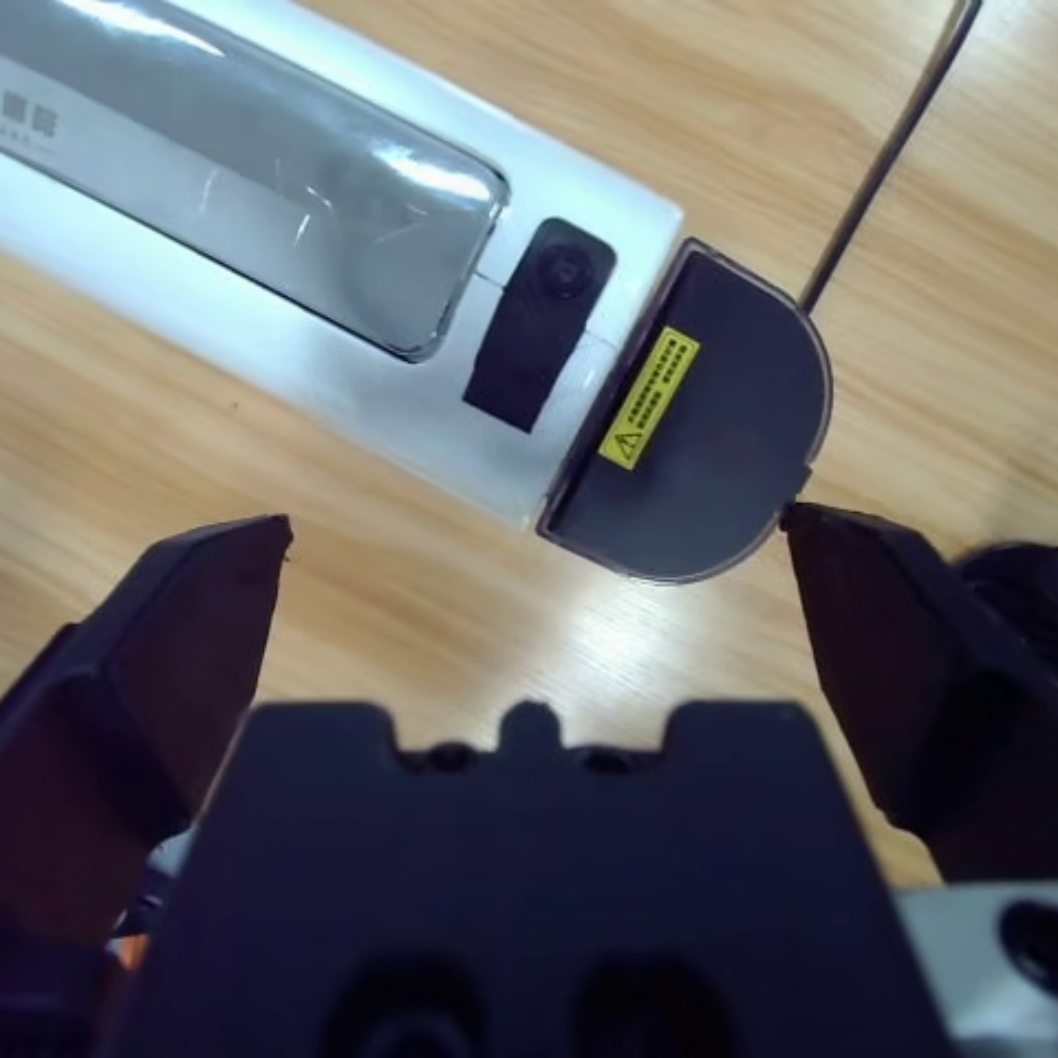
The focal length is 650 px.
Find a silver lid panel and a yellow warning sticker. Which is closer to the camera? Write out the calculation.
Silver lid panel: pixel (186, 122), depth ≈ 15.4 cm
Yellow warning sticker: pixel (646, 397), depth ≈ 21.1 cm
Compare the depths: 15.4 < 21.1
Answer: silver lid panel
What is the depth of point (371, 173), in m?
0.153
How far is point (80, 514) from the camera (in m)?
0.391
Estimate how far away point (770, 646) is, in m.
0.391
